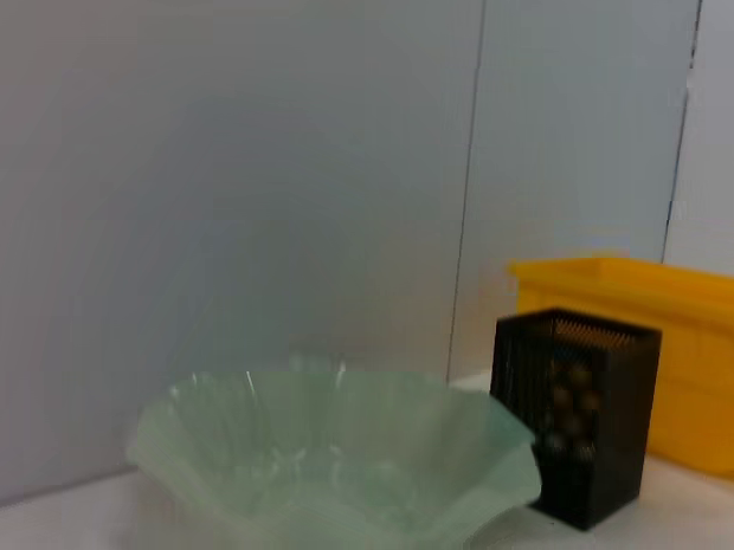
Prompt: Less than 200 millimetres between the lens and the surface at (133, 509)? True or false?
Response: false

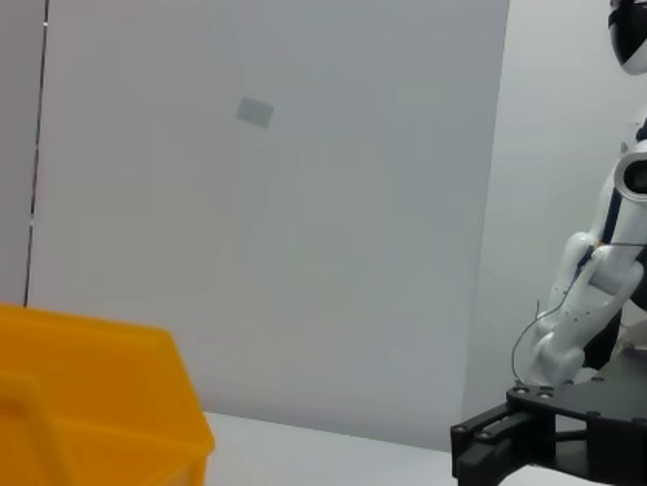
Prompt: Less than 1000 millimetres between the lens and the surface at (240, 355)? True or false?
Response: true

